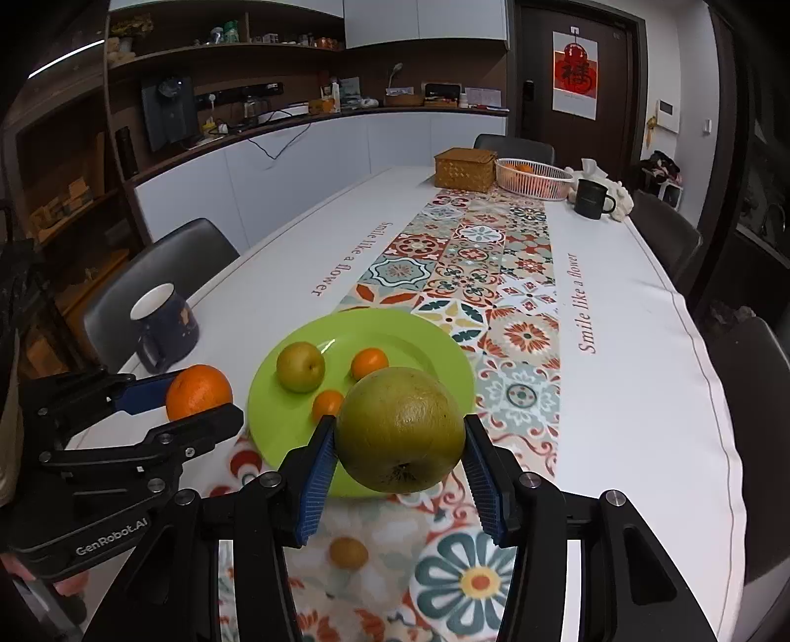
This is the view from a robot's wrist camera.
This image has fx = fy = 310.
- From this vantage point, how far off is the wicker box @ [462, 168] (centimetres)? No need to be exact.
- 74 cm
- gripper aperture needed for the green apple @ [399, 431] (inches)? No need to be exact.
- 2 in
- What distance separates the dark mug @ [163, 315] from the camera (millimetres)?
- 297 mm
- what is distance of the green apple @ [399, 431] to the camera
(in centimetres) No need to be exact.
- 10 cm
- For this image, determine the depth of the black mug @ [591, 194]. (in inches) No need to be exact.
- 24 in
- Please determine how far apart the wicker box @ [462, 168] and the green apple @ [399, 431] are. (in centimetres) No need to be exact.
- 83 cm
